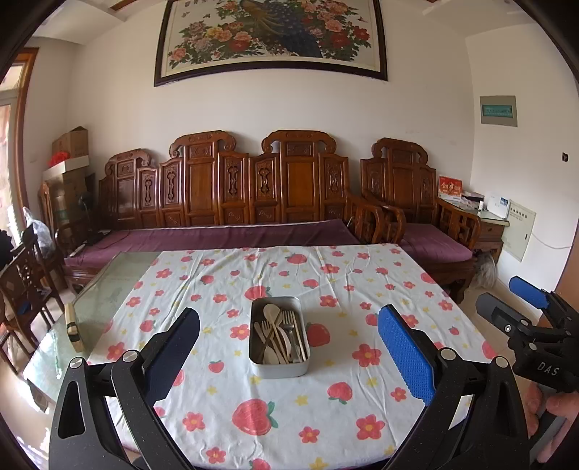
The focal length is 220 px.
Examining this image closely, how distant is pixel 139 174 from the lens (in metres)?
1.413

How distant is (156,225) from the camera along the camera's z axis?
59.15 inches

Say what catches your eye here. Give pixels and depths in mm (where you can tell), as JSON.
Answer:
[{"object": "bench", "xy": [217, 235], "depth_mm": 1339}, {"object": "chair", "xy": [427, 231], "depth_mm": 1371}, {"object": "metal fork", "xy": [290, 325], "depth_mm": 535}, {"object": "painting", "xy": [271, 36]}, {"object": "tabletop", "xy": [362, 416], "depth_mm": 308}, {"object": "metal tray", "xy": [279, 367], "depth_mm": 379}]

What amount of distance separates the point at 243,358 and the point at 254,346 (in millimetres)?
39

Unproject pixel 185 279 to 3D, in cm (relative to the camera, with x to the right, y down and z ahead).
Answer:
(-36.1, 11.6, 71.5)

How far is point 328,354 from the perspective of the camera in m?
0.457

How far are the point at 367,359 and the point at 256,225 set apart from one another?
1182 millimetres

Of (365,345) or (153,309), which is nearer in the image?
(365,345)

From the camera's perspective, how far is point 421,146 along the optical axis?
1.451 meters

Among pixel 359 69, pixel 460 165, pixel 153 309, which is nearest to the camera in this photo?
pixel 153 309

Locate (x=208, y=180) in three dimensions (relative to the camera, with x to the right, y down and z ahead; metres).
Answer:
(-0.570, -0.467, 1.467)

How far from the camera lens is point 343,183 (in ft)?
4.977

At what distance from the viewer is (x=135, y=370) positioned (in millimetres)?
57

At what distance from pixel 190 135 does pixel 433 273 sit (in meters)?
1.851

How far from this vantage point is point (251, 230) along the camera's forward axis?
55.25 inches

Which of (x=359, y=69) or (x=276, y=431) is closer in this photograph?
(x=276, y=431)

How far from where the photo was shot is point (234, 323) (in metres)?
0.545

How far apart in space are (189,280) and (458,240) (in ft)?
5.514
